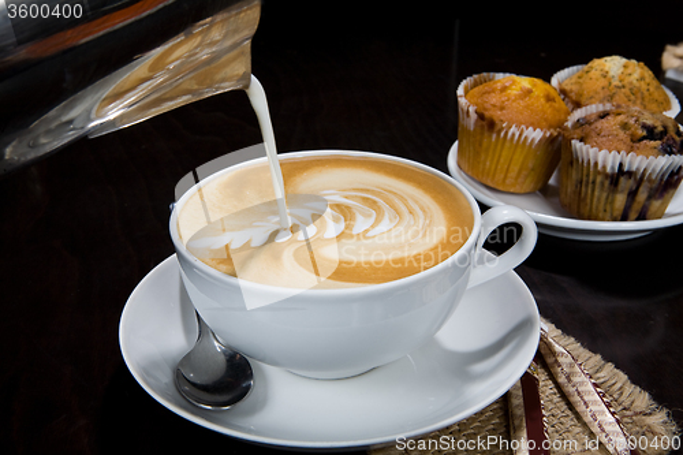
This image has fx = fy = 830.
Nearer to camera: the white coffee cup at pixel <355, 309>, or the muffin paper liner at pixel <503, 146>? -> Looks like the white coffee cup.
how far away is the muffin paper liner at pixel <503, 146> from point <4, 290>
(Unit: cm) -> It comes to 27.1 cm.
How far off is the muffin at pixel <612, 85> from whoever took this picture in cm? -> Maybe 53.0 cm.
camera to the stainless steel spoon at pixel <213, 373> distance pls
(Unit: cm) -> Depth: 30.6 cm.
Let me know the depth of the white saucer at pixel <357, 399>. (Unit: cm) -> Looks like 30.2 cm.
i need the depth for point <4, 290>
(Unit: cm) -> Roughly 37.0 cm from the viewpoint.
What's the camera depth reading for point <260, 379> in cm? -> Depth: 31.3 cm.
